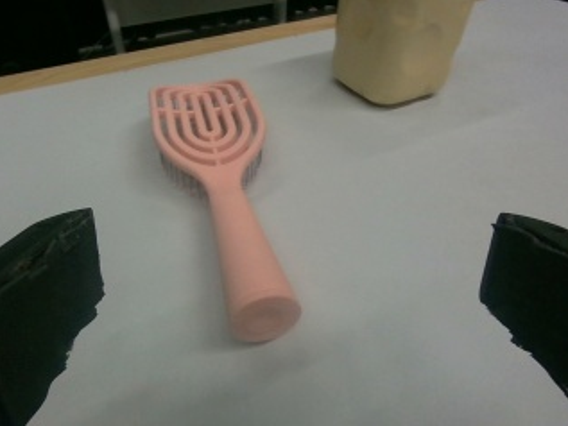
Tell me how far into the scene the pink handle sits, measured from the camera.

Depth: 15.7 centimeters.

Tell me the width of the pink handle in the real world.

2.4 centimeters, roughly.

